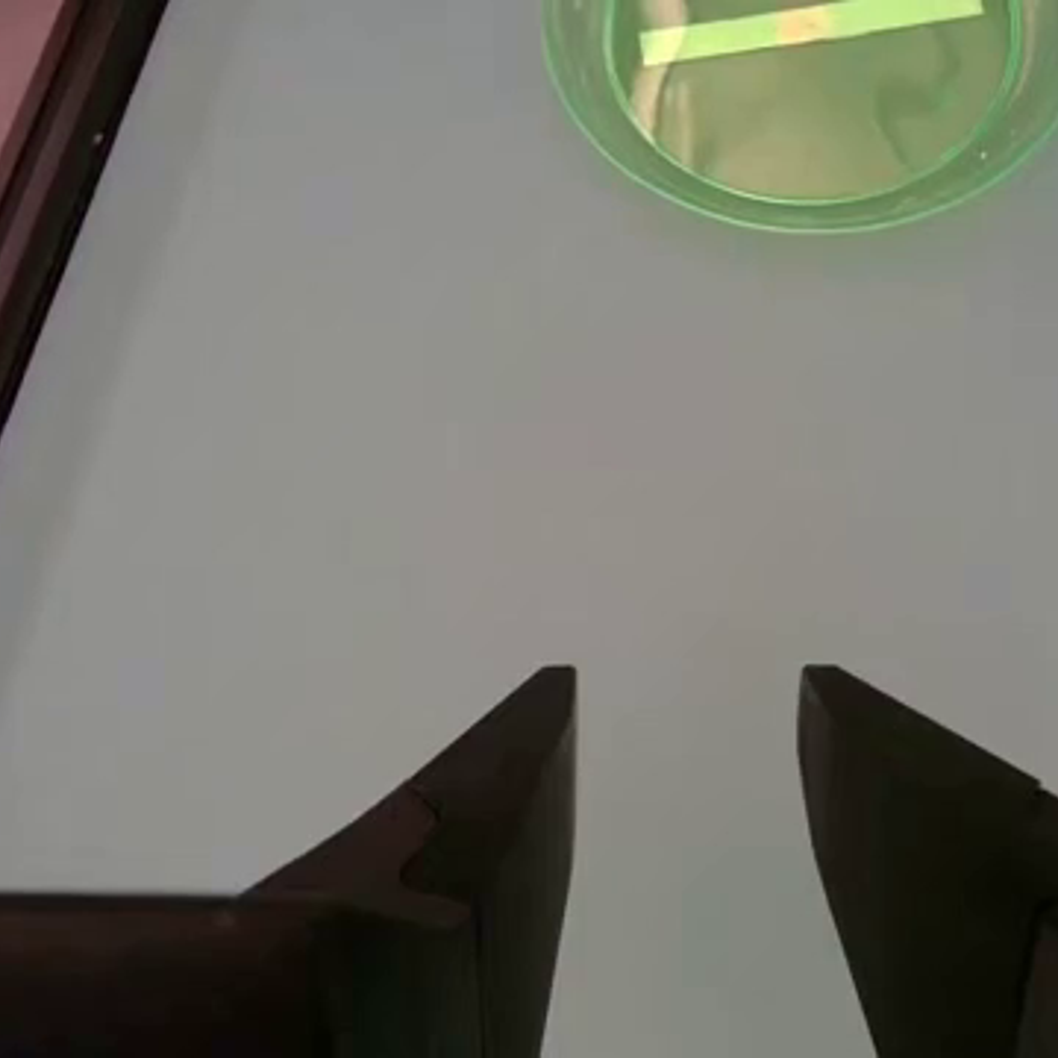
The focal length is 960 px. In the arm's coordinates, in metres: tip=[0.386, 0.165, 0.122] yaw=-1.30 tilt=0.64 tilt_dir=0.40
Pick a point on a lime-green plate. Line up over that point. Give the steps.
Lime-green plate: pixel (806, 116)
Spot straight below the gripper: (692, 766)
Error right in the picture ≈ 0.038 m
Error up in the picture ≈ 0.179 m
Picture right, in the arm's axes = (cos(yaw), sin(yaw)) = (cos(-1.30), sin(-1.30)) = (0.267, -0.964)
Picture up, in the arm's axes = (-sin(yaw), cos(yaw)) = (0.964, 0.267)
Move = error right × picture right + error up × picture up = 0.038 × (0.267, -0.964) + 0.179 × (0.964, 0.267) = (0.183, 0.011) m
Target = tip + move = (0.386, 0.165) + (0.183, 0.011) = (0.569, 0.176) m
Distance to move = √(0.183² + 0.011²) = 0.183 m
Already lined up (within 0.02 m)? 0.183 ≥ 0.02, so no
